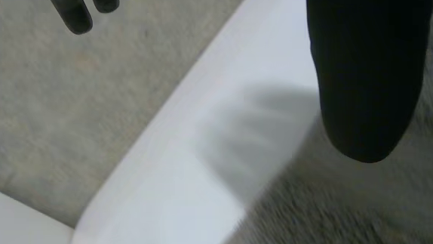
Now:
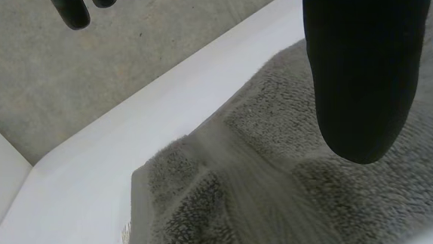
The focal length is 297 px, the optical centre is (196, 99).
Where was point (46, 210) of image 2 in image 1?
out of view
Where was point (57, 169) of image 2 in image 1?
[101, 232]
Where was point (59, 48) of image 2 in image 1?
[57, 82]
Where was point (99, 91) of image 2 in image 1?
[120, 117]
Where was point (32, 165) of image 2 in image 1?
[72, 228]
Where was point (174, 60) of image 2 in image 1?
[196, 51]
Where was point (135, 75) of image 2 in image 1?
[156, 84]
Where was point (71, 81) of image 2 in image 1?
[84, 116]
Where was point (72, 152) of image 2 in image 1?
[112, 203]
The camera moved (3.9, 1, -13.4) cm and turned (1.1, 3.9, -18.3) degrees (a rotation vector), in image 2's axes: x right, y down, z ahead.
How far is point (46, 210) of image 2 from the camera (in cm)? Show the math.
In image 1: out of view, so can't triangulate
Depth ≈ 38.9 cm
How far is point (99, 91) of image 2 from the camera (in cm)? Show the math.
In image 1: (120, 117)
Lens distortion: small
Without the rotation = (120, 117) rotated by (-1.1, -3.9, 18.3) degrees = (96, 95)
Parallax in y = 95 − 91 = 4 px, too small to triangulate
Depth ≈ 64.9 cm
